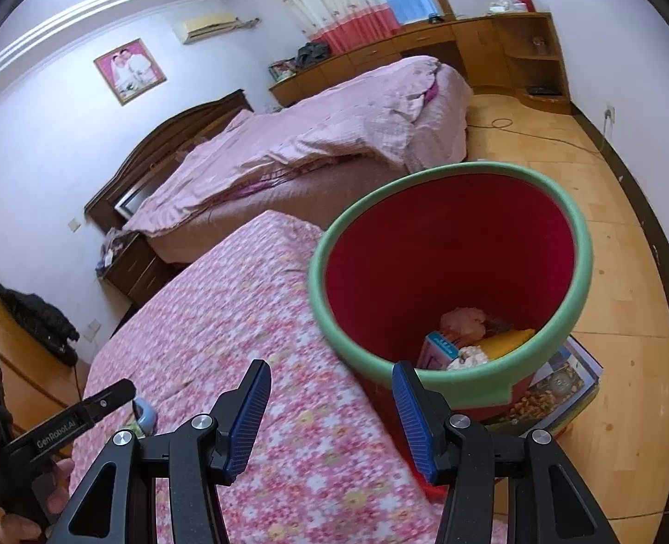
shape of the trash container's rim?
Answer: Round, like a ring
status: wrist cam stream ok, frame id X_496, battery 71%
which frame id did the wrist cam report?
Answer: The wrist cam reported frame id X_496.
I'd like the distance from the camera to the surface at [489, 243]. Tell me briefly.
Answer: 30.8 cm, roughly.
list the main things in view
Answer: A bed with pink covers, a headboard, a nightstand, a framed photo, a wall air conditioner, low cabinets, a floral cloth, a bin with trash in it and black gripper parts.
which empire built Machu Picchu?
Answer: The Inca Empire
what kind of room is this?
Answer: It's a bedroom with a light wood-look floor.
